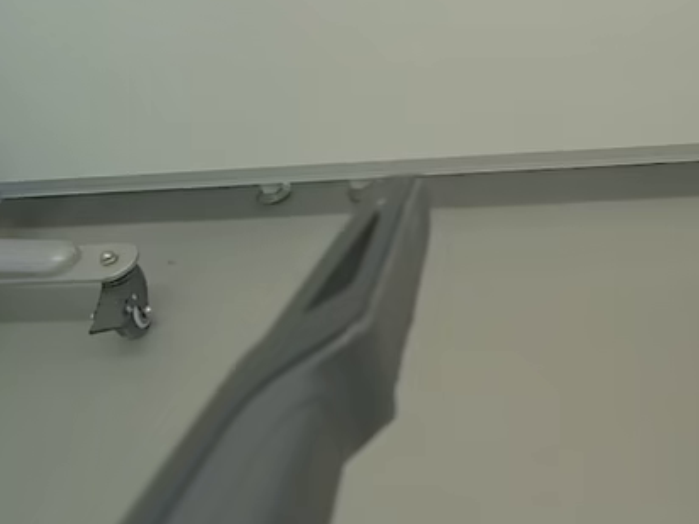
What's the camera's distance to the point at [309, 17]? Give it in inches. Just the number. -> 28.5
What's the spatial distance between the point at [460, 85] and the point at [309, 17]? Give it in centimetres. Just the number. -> 14.1
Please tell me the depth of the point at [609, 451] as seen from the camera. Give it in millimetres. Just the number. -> 593
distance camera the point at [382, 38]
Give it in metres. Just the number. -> 0.718
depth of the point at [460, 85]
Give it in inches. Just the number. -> 28.5
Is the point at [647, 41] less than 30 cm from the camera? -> No.
